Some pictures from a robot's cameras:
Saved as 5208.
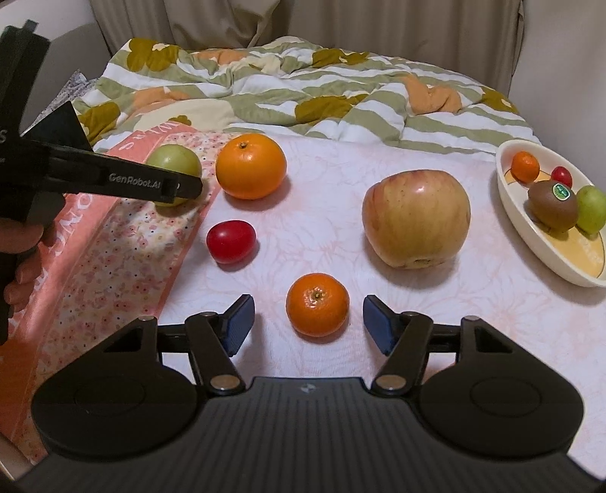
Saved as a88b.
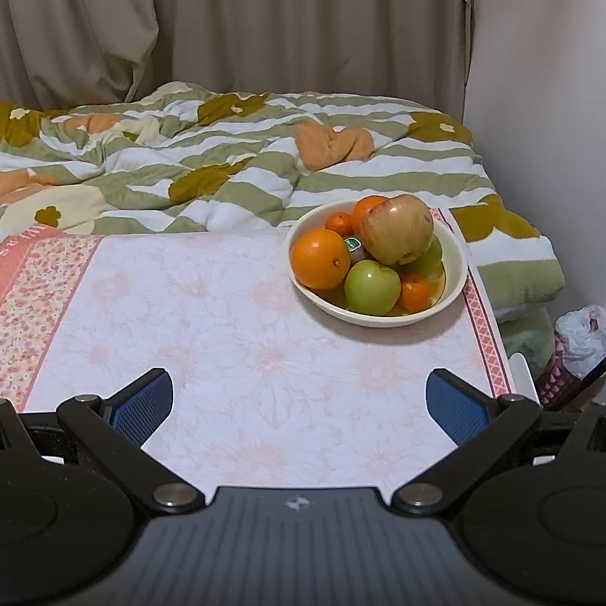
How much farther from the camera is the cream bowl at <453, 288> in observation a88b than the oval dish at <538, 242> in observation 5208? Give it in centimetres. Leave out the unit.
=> 23.9
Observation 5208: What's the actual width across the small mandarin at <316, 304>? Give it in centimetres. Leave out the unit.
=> 3.6
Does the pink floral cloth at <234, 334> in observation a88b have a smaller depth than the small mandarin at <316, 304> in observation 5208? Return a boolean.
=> false
